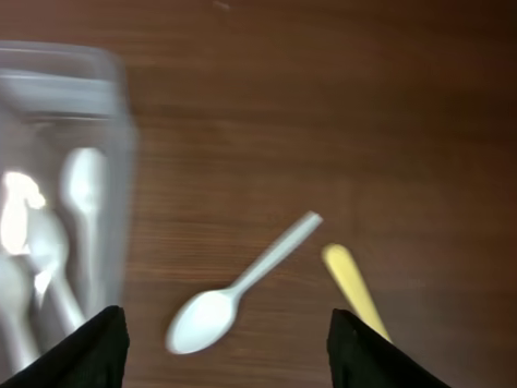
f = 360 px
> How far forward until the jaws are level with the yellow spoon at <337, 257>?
About 0.192 meters along the axis.
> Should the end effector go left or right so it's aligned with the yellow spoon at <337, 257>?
Pretty sure it's right.
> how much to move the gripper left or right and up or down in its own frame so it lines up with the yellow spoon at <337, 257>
You'd move 0.097 meters to the right and 0.110 meters down.
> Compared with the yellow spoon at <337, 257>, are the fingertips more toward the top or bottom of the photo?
The fingertips are closer to the bottom edge than the yellow spoon at <337, 257>.
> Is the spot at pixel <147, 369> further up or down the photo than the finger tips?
In the photo, the spot at pixel <147, 369> appears further down.
